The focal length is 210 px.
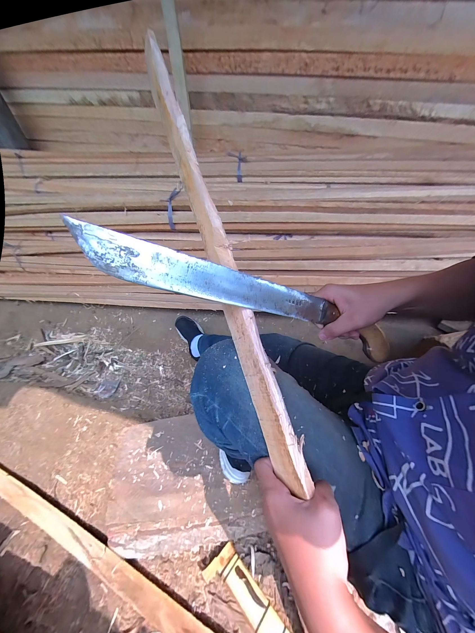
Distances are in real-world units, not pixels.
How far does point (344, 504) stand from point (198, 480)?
48.5 cm

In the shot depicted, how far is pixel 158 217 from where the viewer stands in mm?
853

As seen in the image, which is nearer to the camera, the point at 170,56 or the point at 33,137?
the point at 170,56

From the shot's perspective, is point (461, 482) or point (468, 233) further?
point (468, 233)

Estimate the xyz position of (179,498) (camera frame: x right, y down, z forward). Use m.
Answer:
(-0.164, 0.513, 0.597)

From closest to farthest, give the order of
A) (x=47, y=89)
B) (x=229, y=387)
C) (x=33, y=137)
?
(x=229, y=387) → (x=47, y=89) → (x=33, y=137)

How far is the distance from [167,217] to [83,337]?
2.576 feet

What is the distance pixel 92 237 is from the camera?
206 mm

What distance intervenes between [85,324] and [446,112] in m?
1.873

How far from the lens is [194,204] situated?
0.332 metres

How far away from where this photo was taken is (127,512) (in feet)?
1.925

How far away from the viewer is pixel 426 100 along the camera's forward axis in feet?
2.737

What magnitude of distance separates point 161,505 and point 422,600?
0.582m

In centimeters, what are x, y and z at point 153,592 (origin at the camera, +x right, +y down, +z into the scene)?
(-20.7, 68.0, 52.0)

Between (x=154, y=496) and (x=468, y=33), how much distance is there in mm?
1790

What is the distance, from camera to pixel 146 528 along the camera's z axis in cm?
56.8

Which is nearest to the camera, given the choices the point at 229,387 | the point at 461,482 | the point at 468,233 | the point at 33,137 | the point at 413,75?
the point at 461,482

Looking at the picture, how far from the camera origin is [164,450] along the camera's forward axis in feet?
2.196

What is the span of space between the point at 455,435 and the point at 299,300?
8.10 inches

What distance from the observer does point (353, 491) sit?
0.911 feet

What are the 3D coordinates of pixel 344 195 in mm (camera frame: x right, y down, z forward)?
(384, -433, 757)

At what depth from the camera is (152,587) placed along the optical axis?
1.728 feet

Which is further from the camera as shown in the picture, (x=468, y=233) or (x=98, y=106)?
(x=98, y=106)
